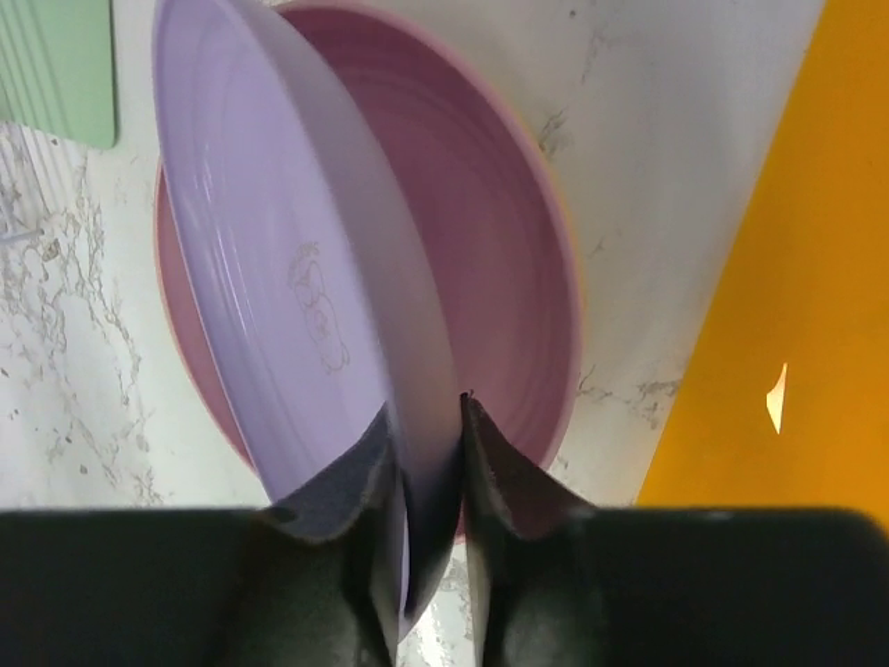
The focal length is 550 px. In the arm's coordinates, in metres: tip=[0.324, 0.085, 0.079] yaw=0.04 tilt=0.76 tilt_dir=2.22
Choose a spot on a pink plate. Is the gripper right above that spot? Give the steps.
Pink plate: pixel (467, 166)
Going straight down, the gripper lands at: (513, 354)
Error right in the image ≈ -0.017 m
Error up in the image ≈ 0.066 m
Image right, in the arm's axes = (cos(yaw), sin(yaw)) = (cos(0.04), sin(0.04)) = (0.999, 0.040)
Image up, in the arm's axes = (-sin(yaw), cos(yaw)) = (-0.040, 0.999)
Move = error right * image right + error up * image up = -0.017 * (0.999, 0.040) + 0.066 * (-0.040, 0.999) = (-0.020, 0.065) m
New position = tip + move = (0.324, 0.085) + (-0.020, 0.065) = (0.304, 0.150) m
Distance to move = sqrt((-0.020)^2 + 0.065^2) = 0.068 m
Lined up (within 0.02 m)? 0.068 >= 0.02, so no
